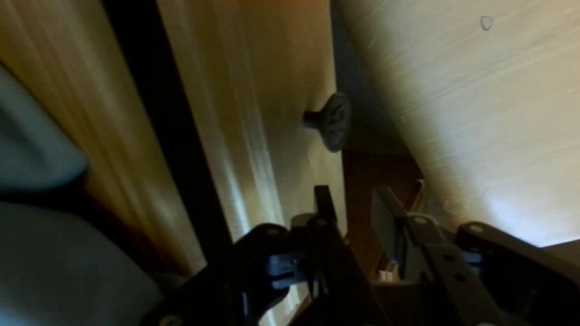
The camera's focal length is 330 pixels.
As the crow flies, the chair at pixel (489,113) to pixel (439,253) is 12.9 inches.
The segment joining pixel (3,98) and the dark round knob at pixel (336,121) has a length of 5.3 inches.
Between pixel (506,143) and the dark round knob at pixel (336,121), the more distant from the lens is pixel (506,143).
The picture puts pixel (455,213) at a depth of 17.5 inches.
Pixel (269,125) sits 6.2 inches from the camera.
Straight-line distance, pixel (269,125) to pixel (455,213): 14.8 inches.
Pixel (256,219) appears at a camera distance of 6.9 inches.
